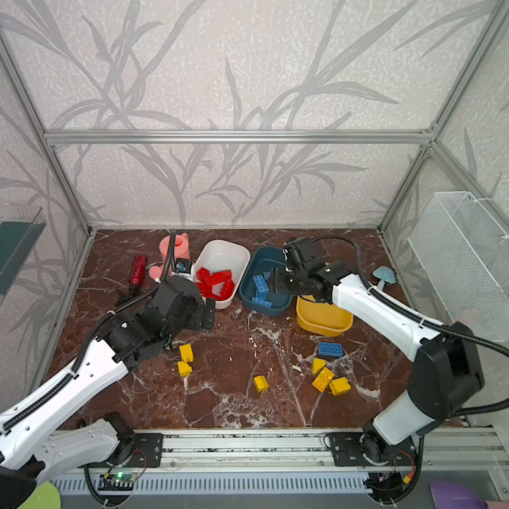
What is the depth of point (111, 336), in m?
0.48
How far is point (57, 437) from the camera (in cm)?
53.3
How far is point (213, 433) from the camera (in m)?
0.78
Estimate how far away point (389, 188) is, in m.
1.14
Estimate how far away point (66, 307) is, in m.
1.03
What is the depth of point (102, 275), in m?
1.09
